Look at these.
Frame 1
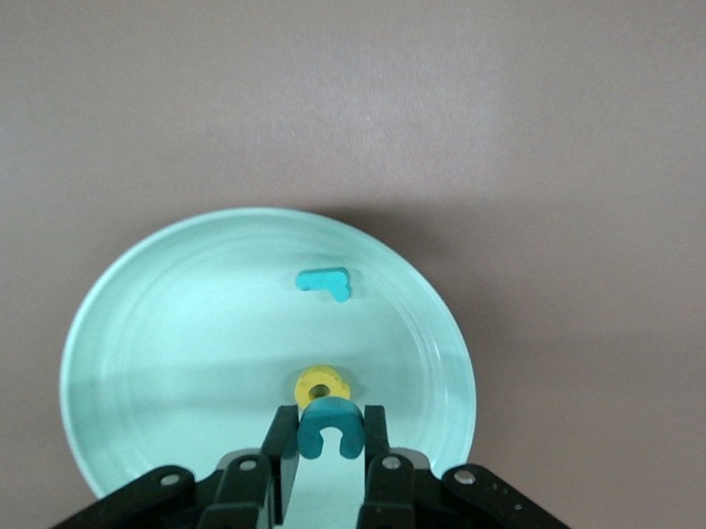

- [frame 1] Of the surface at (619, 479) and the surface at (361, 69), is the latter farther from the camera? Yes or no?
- No
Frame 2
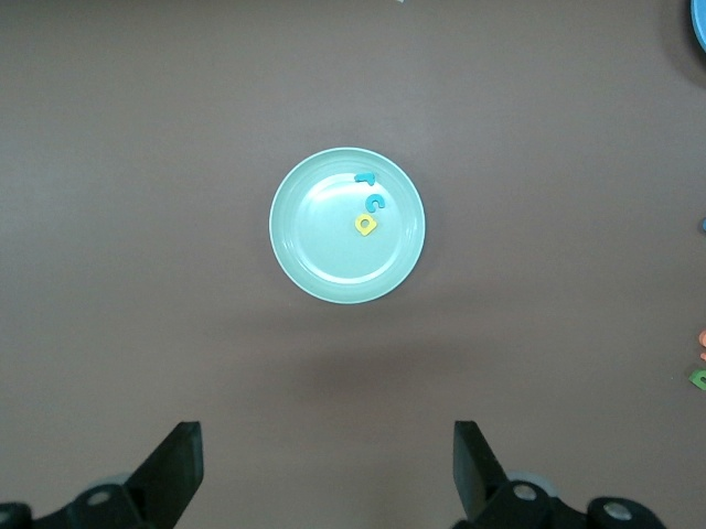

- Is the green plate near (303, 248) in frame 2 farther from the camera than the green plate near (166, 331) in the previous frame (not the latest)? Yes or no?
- Yes
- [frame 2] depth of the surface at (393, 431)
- 23.6in
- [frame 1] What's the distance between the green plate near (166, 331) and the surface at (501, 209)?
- 7.0in
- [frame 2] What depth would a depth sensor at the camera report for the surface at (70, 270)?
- 23.1in
